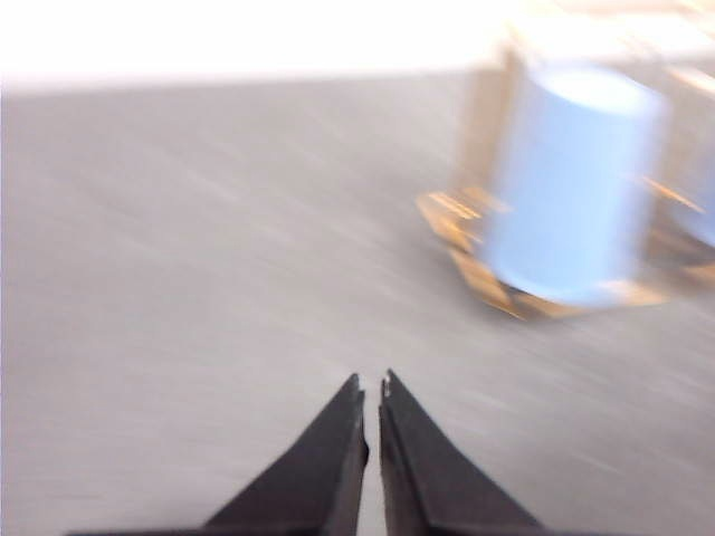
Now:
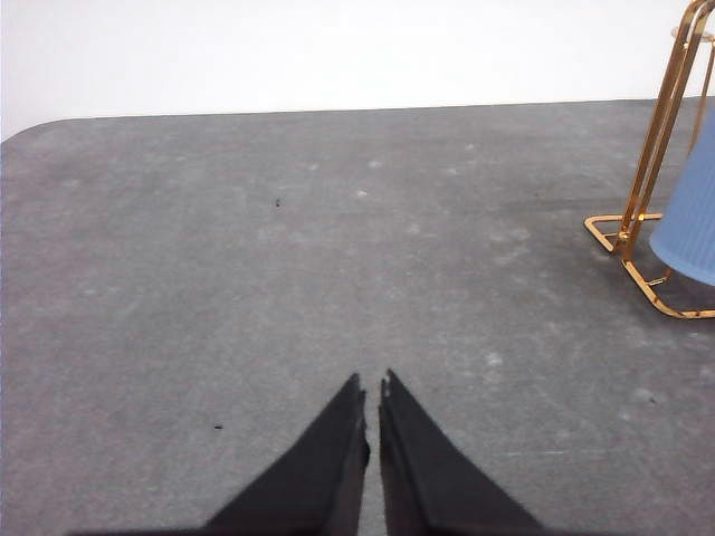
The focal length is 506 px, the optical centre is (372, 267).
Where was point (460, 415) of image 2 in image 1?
hidden
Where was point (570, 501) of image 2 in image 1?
hidden
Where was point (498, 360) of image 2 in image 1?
hidden
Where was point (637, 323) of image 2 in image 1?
[478, 324]
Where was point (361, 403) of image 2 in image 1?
on the gripper
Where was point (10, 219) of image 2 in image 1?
out of view
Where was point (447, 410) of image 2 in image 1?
hidden
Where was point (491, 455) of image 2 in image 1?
hidden
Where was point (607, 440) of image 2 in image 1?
hidden
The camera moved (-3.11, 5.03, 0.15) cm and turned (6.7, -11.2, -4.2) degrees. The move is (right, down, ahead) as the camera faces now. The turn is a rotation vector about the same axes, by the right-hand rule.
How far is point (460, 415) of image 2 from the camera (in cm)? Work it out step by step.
In image 1: hidden, so can't triangulate
Depth by eye ≈ 25.7 cm
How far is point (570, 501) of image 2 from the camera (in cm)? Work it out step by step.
In image 1: hidden, so can't triangulate
Depth by eye ≈ 21.7 cm
